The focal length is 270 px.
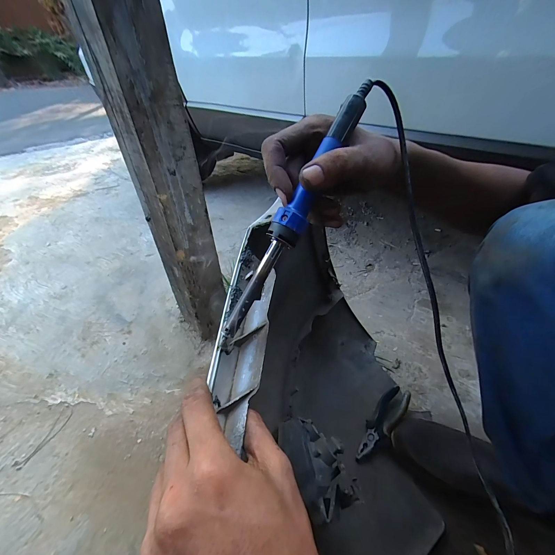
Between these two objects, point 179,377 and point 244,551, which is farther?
point 179,377

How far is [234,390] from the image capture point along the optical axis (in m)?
0.211

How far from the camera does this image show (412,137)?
24.52 inches

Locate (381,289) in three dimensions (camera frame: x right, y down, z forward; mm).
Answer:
(338, 39, 875)

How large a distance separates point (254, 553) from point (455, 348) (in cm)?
72.9

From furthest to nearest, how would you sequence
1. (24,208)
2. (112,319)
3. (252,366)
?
1. (24,208)
2. (112,319)
3. (252,366)

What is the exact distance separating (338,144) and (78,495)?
72.0cm

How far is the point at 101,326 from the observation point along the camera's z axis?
2.518 feet

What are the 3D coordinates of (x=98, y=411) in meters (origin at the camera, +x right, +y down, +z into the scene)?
(-0.409, 0.306, 0.616)

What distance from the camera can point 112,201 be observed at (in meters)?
1.528

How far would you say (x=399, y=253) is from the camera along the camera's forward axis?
3.382ft

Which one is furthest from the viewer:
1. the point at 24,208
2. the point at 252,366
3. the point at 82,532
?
the point at 24,208

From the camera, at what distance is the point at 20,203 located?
1610 mm

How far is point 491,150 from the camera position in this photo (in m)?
0.545

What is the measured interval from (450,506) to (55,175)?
2762 mm

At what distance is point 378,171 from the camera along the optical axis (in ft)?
0.764

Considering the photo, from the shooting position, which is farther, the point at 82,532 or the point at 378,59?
the point at 378,59

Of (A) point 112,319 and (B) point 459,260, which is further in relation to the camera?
(B) point 459,260

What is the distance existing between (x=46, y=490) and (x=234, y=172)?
175.6cm

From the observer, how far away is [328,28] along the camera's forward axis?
536 millimetres

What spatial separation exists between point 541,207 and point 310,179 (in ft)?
0.804

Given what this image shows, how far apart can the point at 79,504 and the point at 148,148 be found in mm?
642

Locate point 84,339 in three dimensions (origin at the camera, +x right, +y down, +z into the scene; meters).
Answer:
(-0.532, 0.171, 0.742)
